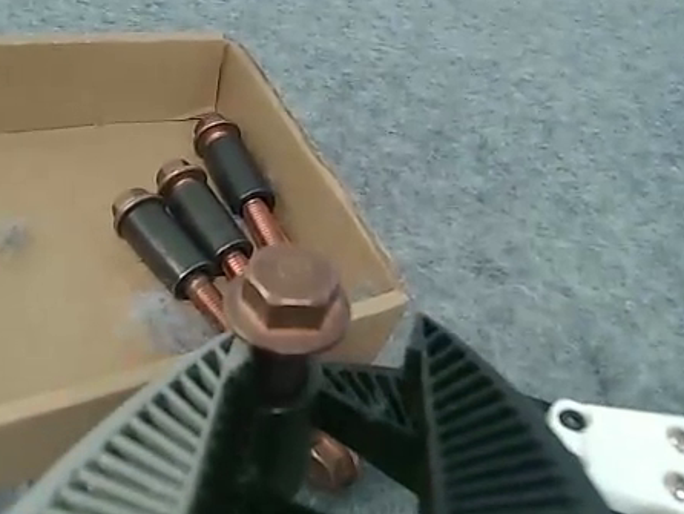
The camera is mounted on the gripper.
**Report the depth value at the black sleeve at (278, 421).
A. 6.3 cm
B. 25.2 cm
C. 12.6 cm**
C

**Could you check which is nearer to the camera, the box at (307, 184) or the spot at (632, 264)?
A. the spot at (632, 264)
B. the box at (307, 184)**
B

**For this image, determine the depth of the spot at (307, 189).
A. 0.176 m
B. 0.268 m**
B

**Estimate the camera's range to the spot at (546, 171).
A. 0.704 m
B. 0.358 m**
B

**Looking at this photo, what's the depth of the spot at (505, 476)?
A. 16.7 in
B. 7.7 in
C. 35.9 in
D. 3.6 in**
D

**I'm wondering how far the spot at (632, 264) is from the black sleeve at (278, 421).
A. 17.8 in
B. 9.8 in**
B

